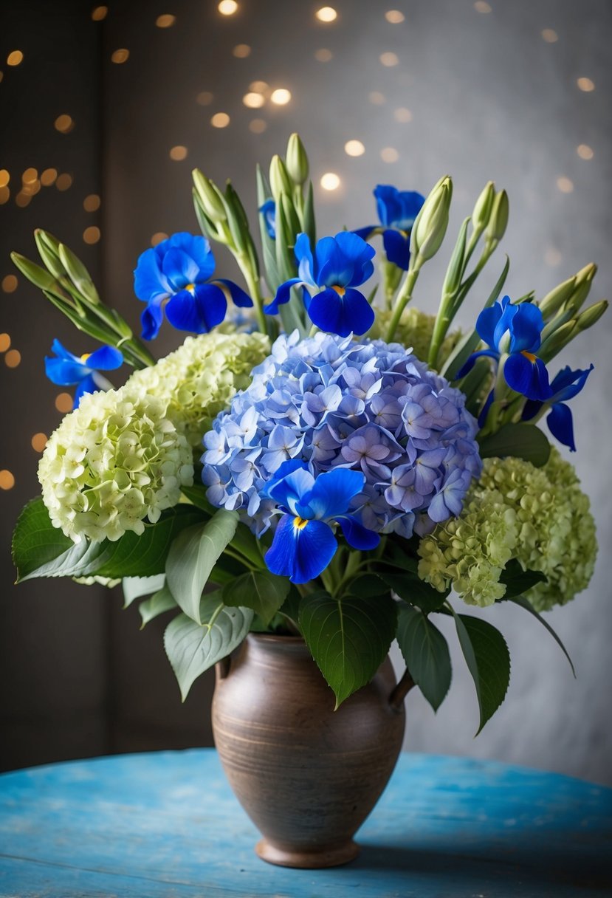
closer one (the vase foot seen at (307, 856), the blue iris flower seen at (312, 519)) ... The blue iris flower
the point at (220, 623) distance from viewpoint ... 116.0 cm
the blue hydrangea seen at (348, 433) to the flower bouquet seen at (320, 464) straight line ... 2.9 cm
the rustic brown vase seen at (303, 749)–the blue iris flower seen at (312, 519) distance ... 21.5 cm
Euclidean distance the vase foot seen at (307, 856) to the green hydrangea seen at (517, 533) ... 30.8 cm
